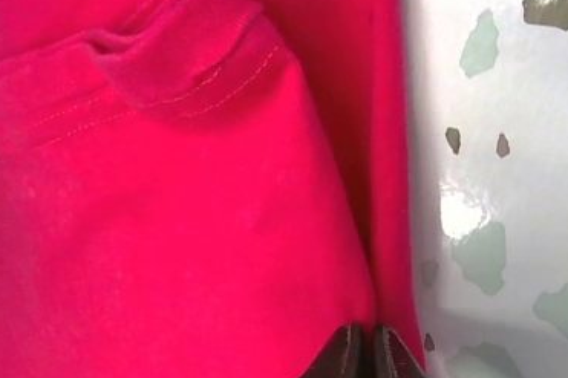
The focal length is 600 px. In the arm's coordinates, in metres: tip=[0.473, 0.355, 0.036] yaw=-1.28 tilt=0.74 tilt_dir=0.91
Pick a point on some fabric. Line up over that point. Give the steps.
Fabric: pixel (132, 121)
Going straight down, the gripper lands at: (388, 322)
Offset right in the image ~ -0.077 m
Offset up in the image ~ 0.051 m
Image right, in the arm's axes = (cos(yaw), sin(yaw)) = (cos(-1.28), sin(-1.28)) = (0.287, -0.958)
Image up, in the arm's axes = (-sin(yaw), cos(yaw)) = (0.958, 0.287)
Move = offset right * image right + offset up * image up = -0.077 * (0.287, -0.958) + 0.051 * (0.958, 0.287) = (0.027, 0.088) m
Goal = tip + move = (0.473, 0.355) + (0.027, 0.088) = (0.500, 0.443) m
Length of the move = sqrt(0.027**2 + 0.088**2) = 0.092 m
Lined up before the move (within 0.02 m)? 0.092 >= 0.02, so no
